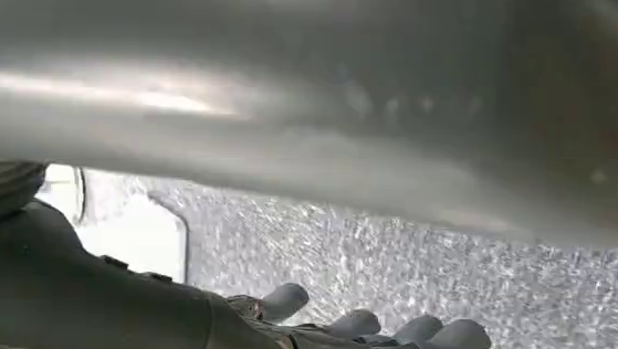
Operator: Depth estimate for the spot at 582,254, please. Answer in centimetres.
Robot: Approximately 54.2 centimetres
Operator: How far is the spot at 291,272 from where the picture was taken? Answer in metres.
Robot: Approximately 0.937 metres
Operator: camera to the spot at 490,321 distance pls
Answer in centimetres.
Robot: Approximately 64.1 centimetres
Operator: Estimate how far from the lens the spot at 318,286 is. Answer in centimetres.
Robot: Approximately 88.3 centimetres
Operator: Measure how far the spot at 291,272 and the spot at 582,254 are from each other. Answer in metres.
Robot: Approximately 0.545 metres
